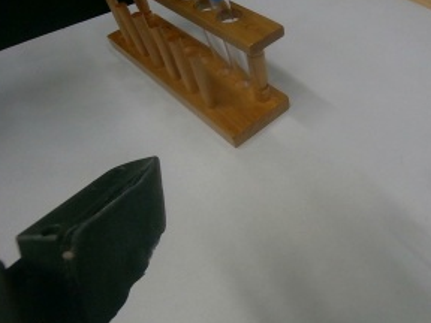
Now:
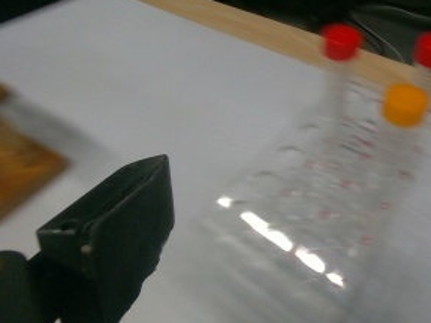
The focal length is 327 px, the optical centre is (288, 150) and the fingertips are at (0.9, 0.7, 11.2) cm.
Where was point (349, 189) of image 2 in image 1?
out of view
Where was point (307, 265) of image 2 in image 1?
out of view
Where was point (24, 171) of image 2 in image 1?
[258, 104]
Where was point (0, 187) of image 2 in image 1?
[243, 115]
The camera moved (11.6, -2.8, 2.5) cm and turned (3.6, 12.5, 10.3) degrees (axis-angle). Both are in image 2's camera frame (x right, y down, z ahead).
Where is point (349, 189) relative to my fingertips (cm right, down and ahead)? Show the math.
In image 1: out of view, so can't triangulate
Estimated depth ≈ 17.9 cm
Right of the camera = (x − centre x) × depth / focal length = (349 − 288) × 17.9 / 327 = 3.3 cm
Down from the camera = (y − centre y) × depth / focal length = (189 − 150) × 17.9 / 327 = 2.1 cm
Offset = (right, down, depth) − fingertips = (3.3, 2.1, 17.9) − (0.9, 0.7, 11.2) = (2.4, 1.4, 6.7) cm
If I closed now, would that point be between the fingertips? no
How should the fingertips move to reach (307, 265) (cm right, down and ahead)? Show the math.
In image 1: out of view, so can't triangulate
Estimated depth ≈ 14.9 cm
Right of the camera = (x − centre x) × depth / focal length = (307 − 288) × 14.9 / 327 = 0.9 cm
Down from the camera = (y − centre y) × depth / focal length = (265 − 150) × 14.9 / 327 = 5.2 cm
Offset = (right, down, depth) − fingertips = (0.9, 5.2, 14.9) − (0.9, 0.7, 11.2) = (0.0, 4.5, 3.7) cm
If I closed now, would that point be between the fingertips? no
